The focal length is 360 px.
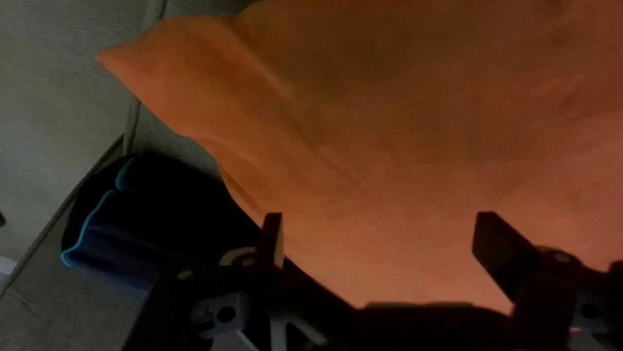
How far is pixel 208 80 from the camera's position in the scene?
0.615 ft

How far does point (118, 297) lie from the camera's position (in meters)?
0.512

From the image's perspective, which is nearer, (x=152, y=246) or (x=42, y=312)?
(x=152, y=246)

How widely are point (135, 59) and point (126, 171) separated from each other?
0.281 m

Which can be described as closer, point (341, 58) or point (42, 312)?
point (341, 58)

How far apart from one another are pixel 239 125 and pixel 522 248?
0.469ft

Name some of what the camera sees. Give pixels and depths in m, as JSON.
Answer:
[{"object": "dark folded blanket", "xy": [145, 229], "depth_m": 0.427}]

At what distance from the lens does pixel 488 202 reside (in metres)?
0.202

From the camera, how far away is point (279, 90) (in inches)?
7.15

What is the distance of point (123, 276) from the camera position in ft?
1.422

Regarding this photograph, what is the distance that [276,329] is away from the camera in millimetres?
96

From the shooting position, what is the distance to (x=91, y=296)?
1.685 ft

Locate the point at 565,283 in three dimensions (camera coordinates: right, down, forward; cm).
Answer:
(6.8, 2.9, 9.7)

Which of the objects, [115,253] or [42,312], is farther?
[42,312]

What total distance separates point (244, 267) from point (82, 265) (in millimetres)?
439

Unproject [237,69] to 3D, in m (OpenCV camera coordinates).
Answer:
(-0.039, -0.056, 0.185)

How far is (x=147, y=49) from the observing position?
193mm

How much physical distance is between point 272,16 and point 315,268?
0.160 metres
